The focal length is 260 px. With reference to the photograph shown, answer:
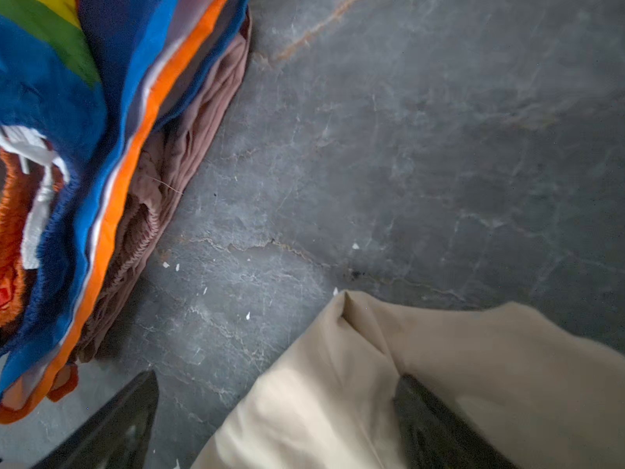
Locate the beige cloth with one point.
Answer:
[486,366]

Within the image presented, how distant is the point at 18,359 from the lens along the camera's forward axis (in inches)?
6.18

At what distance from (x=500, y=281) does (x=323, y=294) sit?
0.07 meters

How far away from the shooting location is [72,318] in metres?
0.17

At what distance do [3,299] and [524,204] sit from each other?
0.29 m

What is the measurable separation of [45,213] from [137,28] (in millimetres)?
113

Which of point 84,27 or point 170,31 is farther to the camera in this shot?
point 84,27

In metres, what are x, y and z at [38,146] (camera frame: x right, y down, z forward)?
(-0.130, -0.039, 0.108)

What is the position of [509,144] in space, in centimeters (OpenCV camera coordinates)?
(7.8, -3.4, 11.7)

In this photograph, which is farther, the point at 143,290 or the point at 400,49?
the point at 143,290

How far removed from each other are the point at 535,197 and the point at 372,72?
0.09 metres

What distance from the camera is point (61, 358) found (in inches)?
6.57

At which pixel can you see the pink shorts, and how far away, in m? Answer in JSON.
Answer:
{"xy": [178, 163], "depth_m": 0.179}

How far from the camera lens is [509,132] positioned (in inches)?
4.63

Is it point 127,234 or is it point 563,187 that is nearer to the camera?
point 563,187

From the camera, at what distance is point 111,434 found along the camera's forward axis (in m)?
0.06

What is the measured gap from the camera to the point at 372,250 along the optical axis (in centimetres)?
13.3

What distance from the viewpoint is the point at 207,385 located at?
16.3 cm

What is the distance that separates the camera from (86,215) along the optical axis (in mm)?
141
